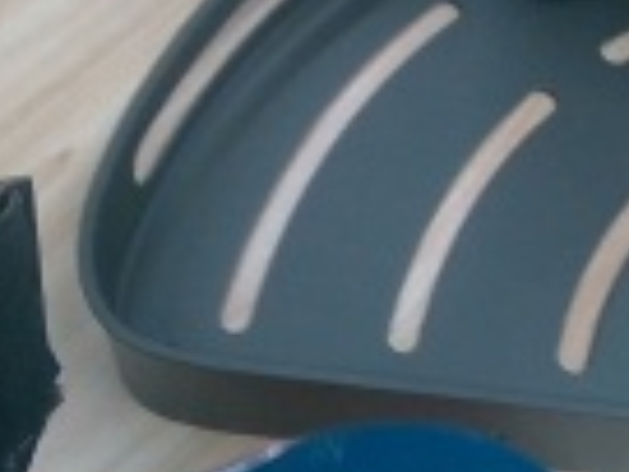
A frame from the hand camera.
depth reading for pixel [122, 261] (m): 0.242
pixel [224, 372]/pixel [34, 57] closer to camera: pixel [224, 372]
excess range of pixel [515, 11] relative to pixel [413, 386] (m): 0.092
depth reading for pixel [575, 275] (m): 0.248
